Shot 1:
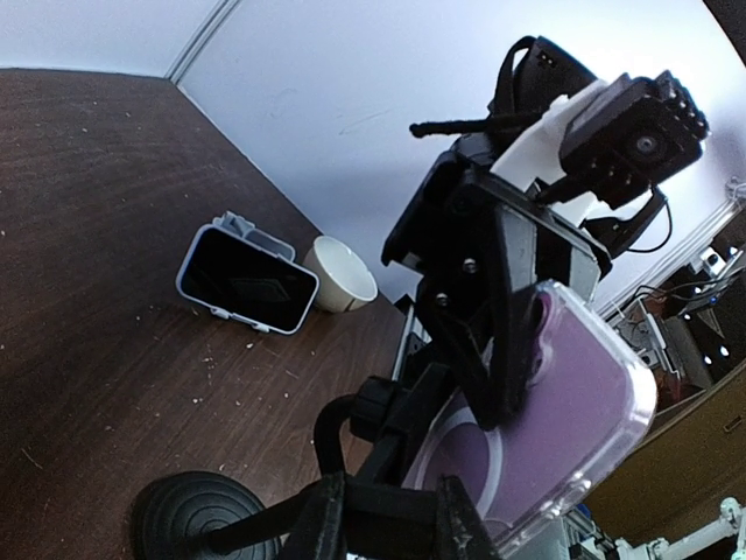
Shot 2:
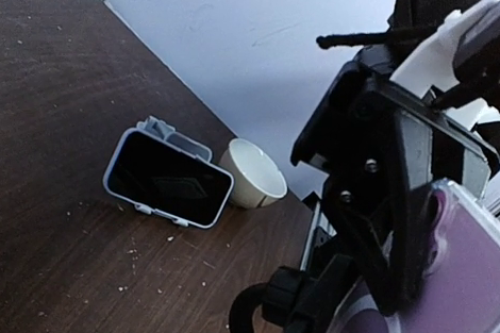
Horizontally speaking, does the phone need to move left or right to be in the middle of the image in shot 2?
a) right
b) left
a
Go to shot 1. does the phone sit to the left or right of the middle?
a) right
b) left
b
